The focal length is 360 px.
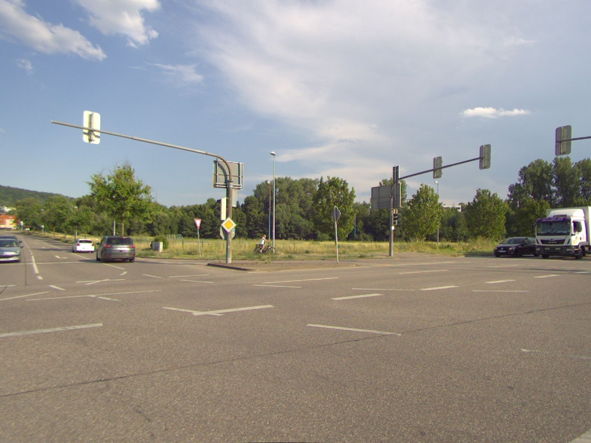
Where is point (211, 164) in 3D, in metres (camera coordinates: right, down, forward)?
(-4.44, -2.88, 19.01)

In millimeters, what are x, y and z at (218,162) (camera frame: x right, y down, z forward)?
(-4043, -2984, 19042)

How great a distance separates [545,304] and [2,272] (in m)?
16.9

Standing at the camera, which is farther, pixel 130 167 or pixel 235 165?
pixel 130 167

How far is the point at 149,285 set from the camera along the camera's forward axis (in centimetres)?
989

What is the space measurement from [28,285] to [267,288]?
6513 mm

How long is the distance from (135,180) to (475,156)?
3039 cm

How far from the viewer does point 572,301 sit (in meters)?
7.41

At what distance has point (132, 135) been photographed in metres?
16.5

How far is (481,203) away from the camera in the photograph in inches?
2280

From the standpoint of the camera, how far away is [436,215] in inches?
2006

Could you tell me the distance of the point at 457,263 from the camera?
17506 mm

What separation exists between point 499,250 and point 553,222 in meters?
3.84

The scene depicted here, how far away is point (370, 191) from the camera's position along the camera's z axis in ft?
95.8

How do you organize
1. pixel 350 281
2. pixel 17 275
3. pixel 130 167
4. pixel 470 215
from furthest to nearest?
pixel 470 215, pixel 130 167, pixel 17 275, pixel 350 281

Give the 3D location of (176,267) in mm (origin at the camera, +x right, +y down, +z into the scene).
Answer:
(-5080, 1903, 15358)

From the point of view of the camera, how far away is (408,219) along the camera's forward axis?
50257 mm

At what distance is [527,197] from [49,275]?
74.6 metres

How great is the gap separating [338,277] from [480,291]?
4.20 meters

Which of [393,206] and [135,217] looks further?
[135,217]

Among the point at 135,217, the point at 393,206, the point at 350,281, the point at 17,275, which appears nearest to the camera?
the point at 350,281

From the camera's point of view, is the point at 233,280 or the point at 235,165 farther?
the point at 235,165

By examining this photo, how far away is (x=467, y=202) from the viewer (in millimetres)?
60040
